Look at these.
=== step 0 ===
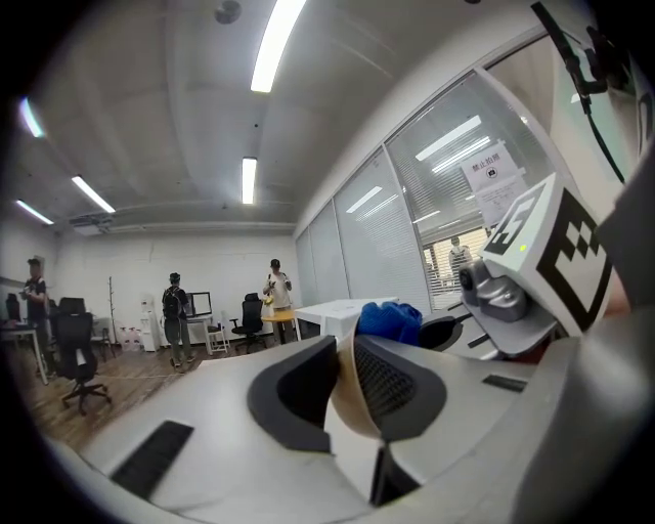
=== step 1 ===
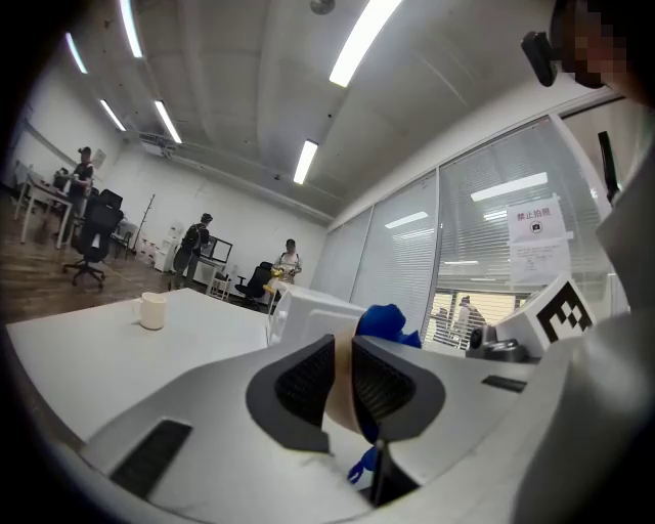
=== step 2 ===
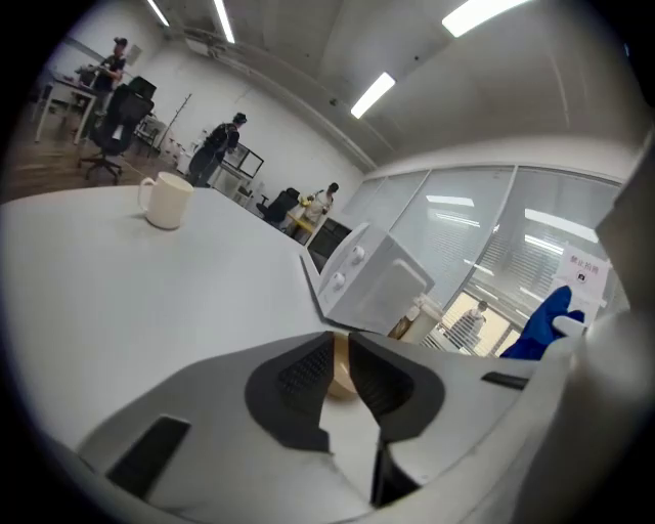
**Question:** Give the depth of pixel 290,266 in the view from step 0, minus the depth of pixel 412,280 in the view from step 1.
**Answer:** 102.5 inches

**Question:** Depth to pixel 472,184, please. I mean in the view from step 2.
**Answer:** 45.1 inches

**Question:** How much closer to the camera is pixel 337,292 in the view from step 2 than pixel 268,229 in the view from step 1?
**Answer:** 126.8 inches

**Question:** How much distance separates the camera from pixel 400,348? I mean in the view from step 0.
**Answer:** 3.0 inches

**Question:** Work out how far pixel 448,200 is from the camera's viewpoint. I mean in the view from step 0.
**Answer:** 36.6 inches

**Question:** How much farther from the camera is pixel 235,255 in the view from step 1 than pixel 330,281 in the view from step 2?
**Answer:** 110.3 inches

